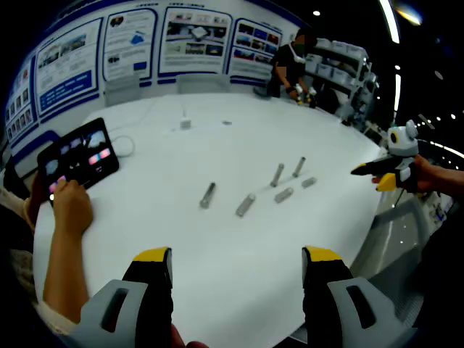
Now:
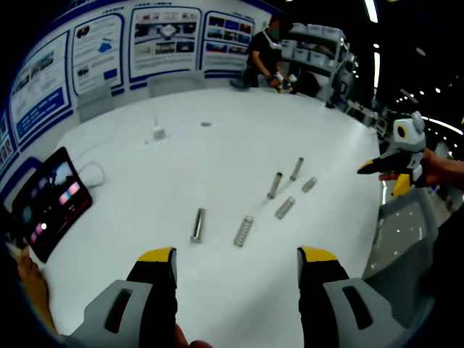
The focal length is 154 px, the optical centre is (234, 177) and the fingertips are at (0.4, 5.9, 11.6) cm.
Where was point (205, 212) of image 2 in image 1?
[216, 186]
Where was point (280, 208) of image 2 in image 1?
[279, 194]
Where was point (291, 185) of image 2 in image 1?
[292, 179]
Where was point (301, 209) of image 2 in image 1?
[298, 199]
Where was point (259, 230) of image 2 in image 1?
[259, 208]
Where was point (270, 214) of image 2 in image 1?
[270, 198]
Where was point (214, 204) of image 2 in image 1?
[224, 182]
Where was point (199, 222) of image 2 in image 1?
[210, 193]
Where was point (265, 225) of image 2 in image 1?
[265, 205]
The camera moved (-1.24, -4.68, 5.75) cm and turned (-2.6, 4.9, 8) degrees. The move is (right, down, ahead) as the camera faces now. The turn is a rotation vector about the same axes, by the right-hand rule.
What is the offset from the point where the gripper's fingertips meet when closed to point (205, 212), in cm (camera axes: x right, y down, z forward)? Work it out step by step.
In image 1: (216, 186)
Lens distortion: small
Corrected for the turn = (216, 186) rotated by (2.6, -4.9, -8) degrees = (204, 182)
Parallax in y = 182 - 212 = -30 px
Pixels from centre = 182 - 177 = 5 px
Depth = (focal length × move down - pixels from centre × move ahead) / parallax = (154 × (-4.68) - 5 × 5.75) / (-30) = (-720.72 - 28.75) / (-30) = -749.47 / (-30) = 25.0 cm
Right of the camera = (x - centre x) × depth / focal length = (205 - 234) × 25.0 / 154 = -4.7 cm
Down from the camera = (y - centre y) × depth / focal length = (212 - 177) × 25.0 / 154 = 5.7 cm
Offset = (right, down, depth) - fingertips = (-4.7, 5.7, 25.0) - (0.4, 5.9, 11.6) = (-5.1, -0.2, 13.4) cm
Is that point where the fingertips would close? no
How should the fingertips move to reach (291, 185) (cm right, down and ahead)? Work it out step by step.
In image 1: (292, 179)
Lens distortion: small
Corrected for the turn = (292, 179) rotated by (2.6, -4.9, -8) degrees = (277, 165)
Parallax in y = 165 - 185 = -20 px
Pixels from centre = 165 - 177 = -12 px
Depth = (focal length × move down - pixels from centre × move ahead) / parallax = (154 × (-4.68) - (-12) × 5.75) / (-20) = (-720.72 - (-69)) / (-20) = -651.72 / (-20) = 32.6 cm
Right of the camera ≈ 12.6 cm
Down from the camera ≈ 1.7 cm
Offset = (right, down, depth) - fingertips = (12.6, 1.7, 32.6) - (0.4, 5.9, 11.6) = (12.2, -4.2, 21.0) cm
Is that point where the fingertips would close? no
